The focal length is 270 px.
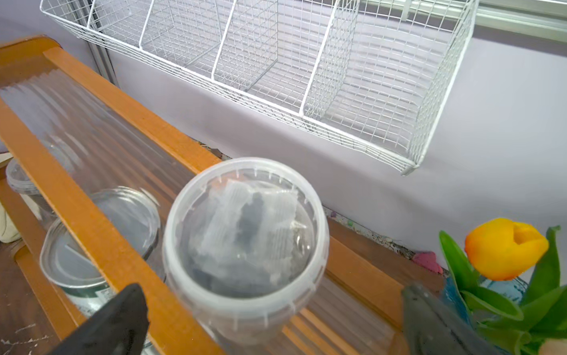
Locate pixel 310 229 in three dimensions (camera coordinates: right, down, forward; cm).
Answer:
(1.1, 1.9, 11.2)

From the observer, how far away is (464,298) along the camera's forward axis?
255mm

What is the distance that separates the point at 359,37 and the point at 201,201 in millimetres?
312

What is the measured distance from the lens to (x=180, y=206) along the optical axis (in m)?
0.114

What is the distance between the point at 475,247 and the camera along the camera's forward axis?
7.20 inches

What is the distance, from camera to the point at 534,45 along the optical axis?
0.270 metres

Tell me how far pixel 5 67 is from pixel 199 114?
1.156 feet

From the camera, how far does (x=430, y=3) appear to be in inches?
9.98

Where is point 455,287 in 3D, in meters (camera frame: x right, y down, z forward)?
(0.152, 0.089, 0.257)

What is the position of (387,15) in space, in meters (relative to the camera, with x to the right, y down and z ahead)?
(0.120, -0.174, 0.299)

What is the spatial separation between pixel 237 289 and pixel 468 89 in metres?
0.353

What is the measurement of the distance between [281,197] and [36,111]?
280 mm

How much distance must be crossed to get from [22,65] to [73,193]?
239 millimetres

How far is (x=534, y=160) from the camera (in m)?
0.334

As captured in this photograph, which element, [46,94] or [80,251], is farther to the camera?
[46,94]

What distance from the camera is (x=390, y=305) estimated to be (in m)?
0.159

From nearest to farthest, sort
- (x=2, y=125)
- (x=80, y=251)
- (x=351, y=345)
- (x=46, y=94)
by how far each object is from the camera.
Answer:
(x=351, y=345) → (x=80, y=251) → (x=2, y=125) → (x=46, y=94)

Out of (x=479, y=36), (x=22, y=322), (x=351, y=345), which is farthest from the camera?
(x=22, y=322)

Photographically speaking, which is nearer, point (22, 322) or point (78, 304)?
point (78, 304)

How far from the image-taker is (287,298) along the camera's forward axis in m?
0.098

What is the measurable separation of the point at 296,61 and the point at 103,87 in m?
0.263

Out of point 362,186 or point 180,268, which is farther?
point 362,186

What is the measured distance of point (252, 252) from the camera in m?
0.106
